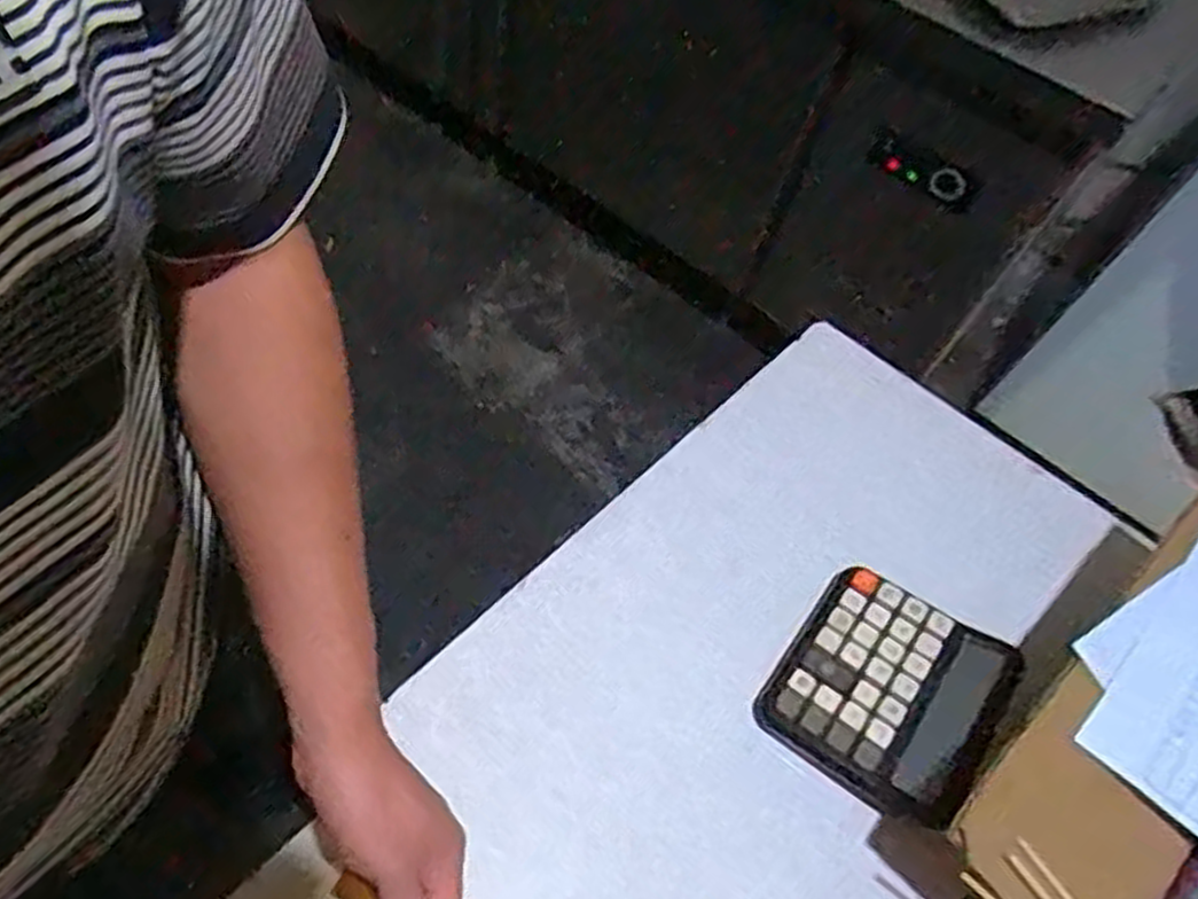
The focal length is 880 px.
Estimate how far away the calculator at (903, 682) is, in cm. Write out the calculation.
Edges: (789, 646), (985, 752)
True size ≈ 15.0 cm
Size in pixels = √((985 − 789)² + (752 − 646)²) = 223 px
Distance from the camera = focal length × true size ÷ size in pixels = 880 × 15.0 ÷ 223 = 59.2 cm
